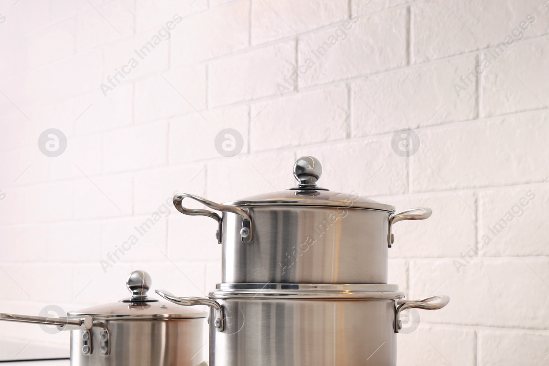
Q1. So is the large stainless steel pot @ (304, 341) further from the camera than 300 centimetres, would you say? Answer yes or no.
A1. no

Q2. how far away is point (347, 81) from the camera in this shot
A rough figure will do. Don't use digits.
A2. one hundred fifty-nine centimetres

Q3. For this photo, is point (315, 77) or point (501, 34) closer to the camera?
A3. point (501, 34)

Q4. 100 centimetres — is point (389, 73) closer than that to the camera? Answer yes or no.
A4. no

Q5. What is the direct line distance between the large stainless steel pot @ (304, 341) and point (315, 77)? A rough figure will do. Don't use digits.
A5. fifty-nine centimetres

